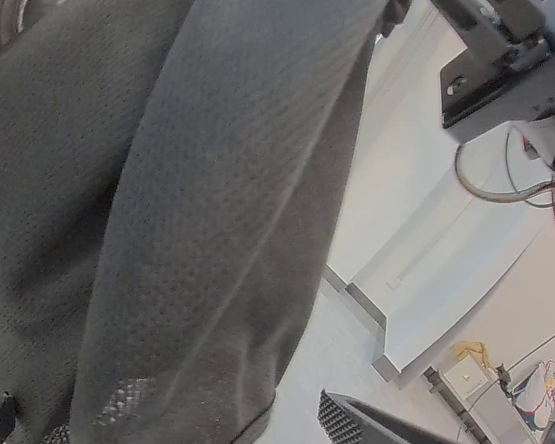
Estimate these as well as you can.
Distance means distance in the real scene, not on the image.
Operator: Give an estimate of the distance between the spot at (431, 387) and the spot at (409, 173).
Robot: It's about 1.59 m.
Operator: Which is closer to the camera if you compare the spot at (1, 30) and the spot at (409, 173)?
Robot: Going with the spot at (1, 30).
Operator: From the viewpoint of this shot, is the spot at (431, 387) under 1.3 m away?
Robot: No
Operator: Camera-to-spot at (397, 333) range?
Robot: It's 2.03 m away.
Operator: Along the viewing direction, how far away is the spot at (387, 97)?
Robot: Depth: 2.36 m.
Operator: Where along the depth axis is the spot at (395, 158), counting from the camera?
Robot: I'd say 2.39 m.
Operator: From the camera, how far is the spot at (444, 179)?
Robot: The camera is 2.45 m from the spot at (444, 179).
Operator: From the spot at (395, 158), how far is the spot at (1, 30)?
Robot: Just about 2.43 m.
